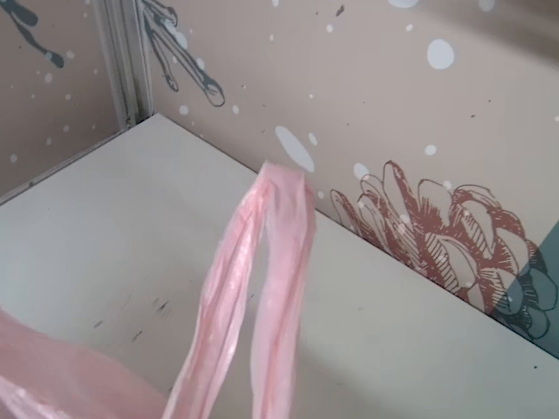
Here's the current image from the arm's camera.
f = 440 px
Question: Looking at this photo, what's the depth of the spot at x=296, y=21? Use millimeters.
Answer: It's roughly 467 millimeters from the lens.

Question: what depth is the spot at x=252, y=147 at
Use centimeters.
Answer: I'd estimate 59.0 centimeters.

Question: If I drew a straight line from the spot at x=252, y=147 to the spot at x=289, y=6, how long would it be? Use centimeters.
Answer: Around 17.6 centimeters.

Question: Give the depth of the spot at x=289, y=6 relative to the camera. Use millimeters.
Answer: Its depth is about 463 millimeters.

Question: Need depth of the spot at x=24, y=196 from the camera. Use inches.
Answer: Roughly 20.4 inches.

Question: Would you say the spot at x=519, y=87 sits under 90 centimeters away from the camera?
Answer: Yes

